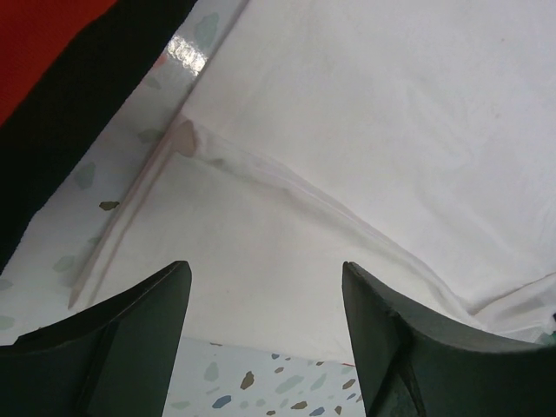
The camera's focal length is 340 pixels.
depth of the surface at (276, 208)
In metres, please. -> 0.215 m
Between the surface at (416, 19) and the surface at (276, 208), what's the distance in metres? -> 0.144 m
camera to the surface at (387, 128) distance pls
In metres, please. -> 0.228 m
Which sits closer to the camera, the surface at (416, 19) or the surface at (82, 138), in this frame? -> The surface at (82, 138)
